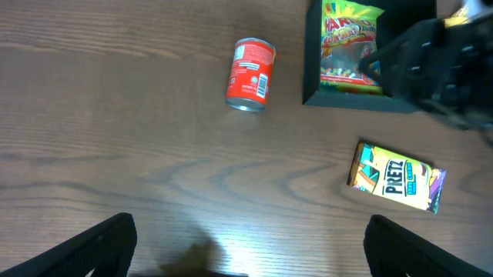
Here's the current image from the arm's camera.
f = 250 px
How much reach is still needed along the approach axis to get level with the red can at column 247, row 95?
304 millimetres.
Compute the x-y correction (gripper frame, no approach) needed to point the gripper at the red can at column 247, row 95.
Left by 2 millimetres and down by 37 millimetres.
